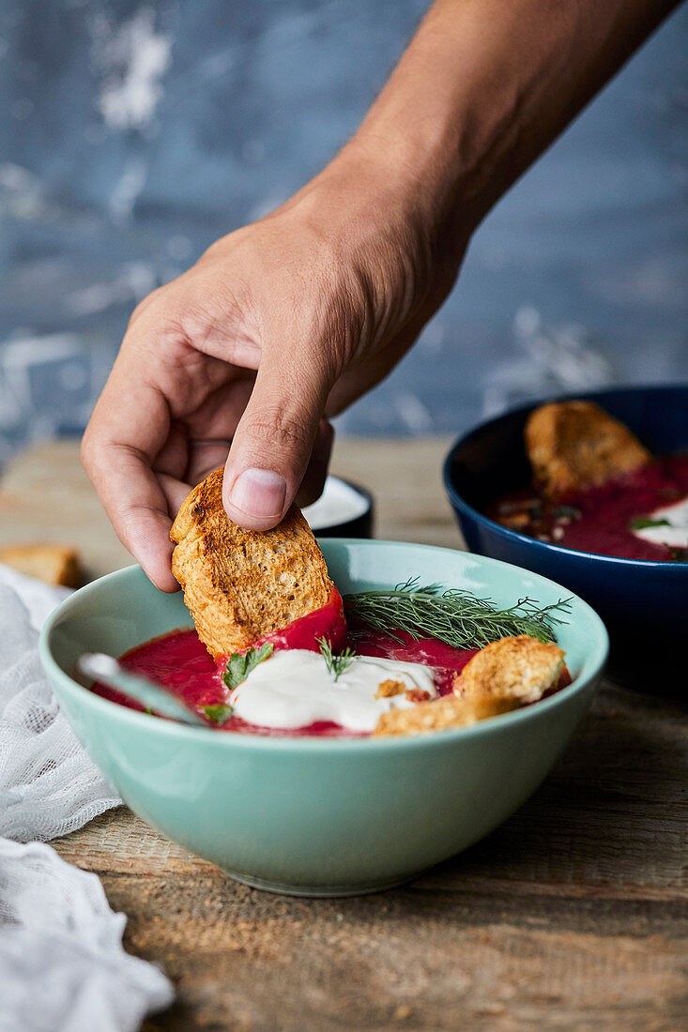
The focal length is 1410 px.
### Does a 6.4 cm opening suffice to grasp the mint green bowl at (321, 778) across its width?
No.

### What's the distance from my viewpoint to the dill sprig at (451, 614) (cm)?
45.1

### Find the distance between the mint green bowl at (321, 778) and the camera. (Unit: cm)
35.9

